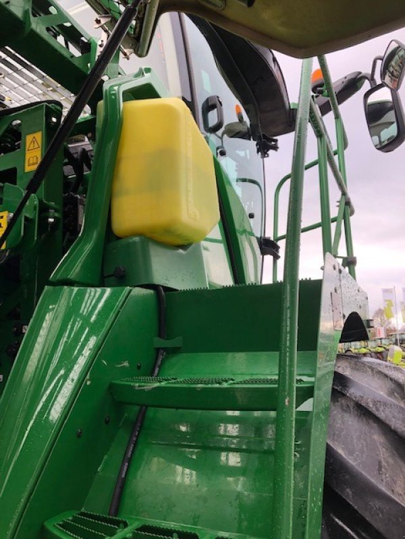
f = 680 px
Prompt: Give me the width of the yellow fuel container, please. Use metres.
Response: about 0.30 m

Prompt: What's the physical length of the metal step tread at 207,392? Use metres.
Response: about 0.50 m

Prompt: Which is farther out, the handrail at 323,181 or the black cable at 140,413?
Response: the handrail

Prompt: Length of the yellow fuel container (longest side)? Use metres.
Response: about 0.44 m

